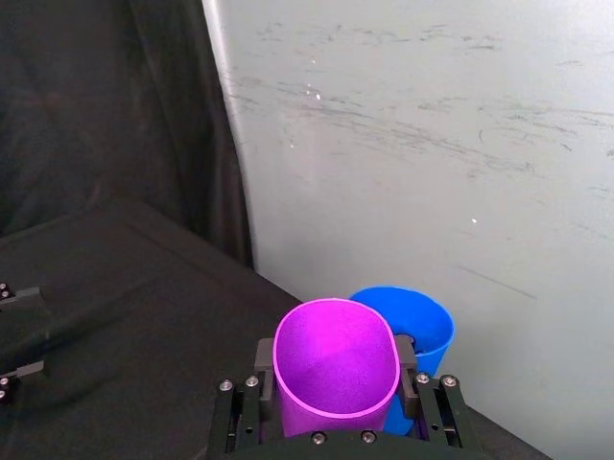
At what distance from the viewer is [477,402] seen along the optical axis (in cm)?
71.2

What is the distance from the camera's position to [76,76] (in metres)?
0.66

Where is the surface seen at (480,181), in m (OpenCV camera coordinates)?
(0.243, -0.069, 0.527)

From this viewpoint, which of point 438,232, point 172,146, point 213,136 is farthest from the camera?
point 213,136

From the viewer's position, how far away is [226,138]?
2.982ft

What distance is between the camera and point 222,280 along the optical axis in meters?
0.54

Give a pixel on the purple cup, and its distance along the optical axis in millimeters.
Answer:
(336, 384), 175 millimeters

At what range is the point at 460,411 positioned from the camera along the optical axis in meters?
0.13

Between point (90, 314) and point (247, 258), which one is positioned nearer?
point (90, 314)

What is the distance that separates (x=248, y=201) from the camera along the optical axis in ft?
3.33

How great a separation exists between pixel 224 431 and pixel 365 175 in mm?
595

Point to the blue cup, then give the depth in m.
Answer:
[422,321], 0.288 m

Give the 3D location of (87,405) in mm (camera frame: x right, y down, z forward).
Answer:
(-221, 177, 378)

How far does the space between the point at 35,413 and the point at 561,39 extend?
0.66 m

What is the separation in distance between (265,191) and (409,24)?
1.730 ft

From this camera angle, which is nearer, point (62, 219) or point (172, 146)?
point (62, 219)

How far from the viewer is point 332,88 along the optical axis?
0.65 m

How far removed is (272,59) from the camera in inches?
28.78

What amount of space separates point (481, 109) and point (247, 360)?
423 millimetres
